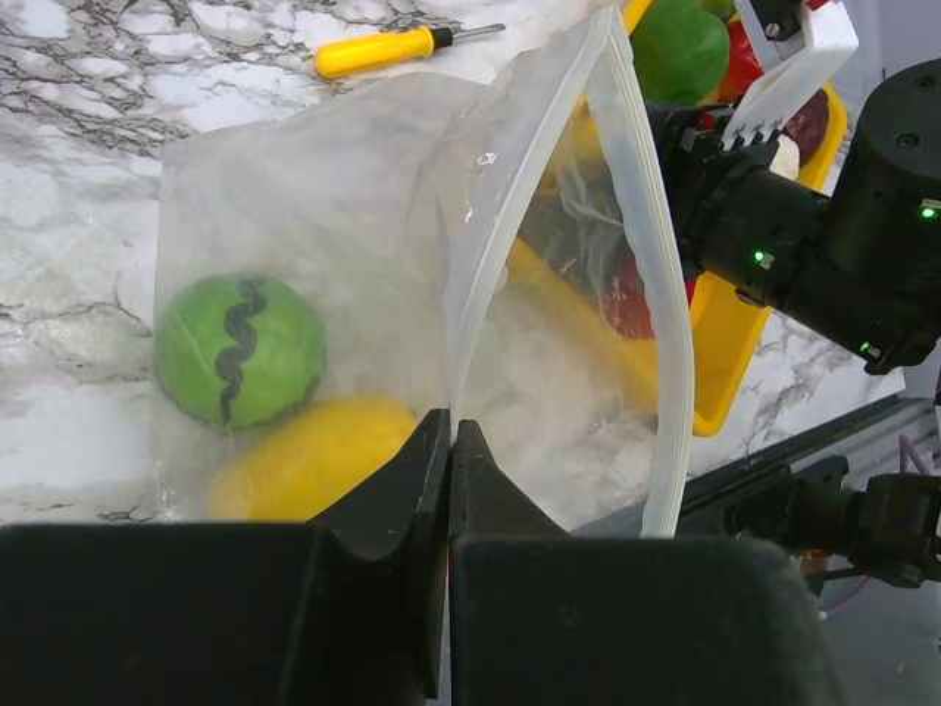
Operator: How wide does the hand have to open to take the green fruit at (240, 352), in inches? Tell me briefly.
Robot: The physical width of the green fruit at (240, 352) comes out to 3.5 in.
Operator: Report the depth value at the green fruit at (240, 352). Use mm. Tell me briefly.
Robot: The green fruit at (240, 352) is at a depth of 306 mm.
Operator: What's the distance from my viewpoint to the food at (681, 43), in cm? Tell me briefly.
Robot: The estimated depth of the food at (681, 43) from the camera is 40.4 cm.
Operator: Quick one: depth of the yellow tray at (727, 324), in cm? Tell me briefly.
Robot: The yellow tray at (727, 324) lies at roughly 48.8 cm from the camera.
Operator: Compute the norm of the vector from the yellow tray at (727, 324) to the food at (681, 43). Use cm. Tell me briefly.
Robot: The estimated distance from the food at (681, 43) to the yellow tray at (727, 324) is 22.2 cm.
